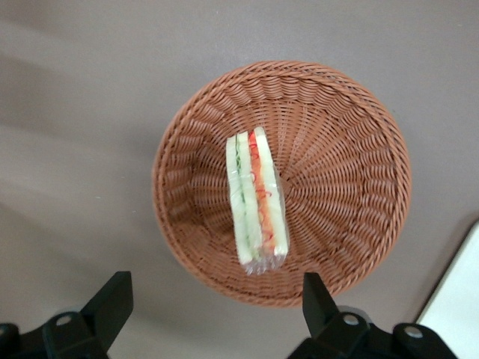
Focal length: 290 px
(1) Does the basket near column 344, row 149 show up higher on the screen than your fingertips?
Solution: yes
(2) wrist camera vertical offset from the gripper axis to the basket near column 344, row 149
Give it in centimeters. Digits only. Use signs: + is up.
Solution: 6.1
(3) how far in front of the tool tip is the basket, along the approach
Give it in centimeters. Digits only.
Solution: 20.3
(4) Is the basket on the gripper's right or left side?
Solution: right
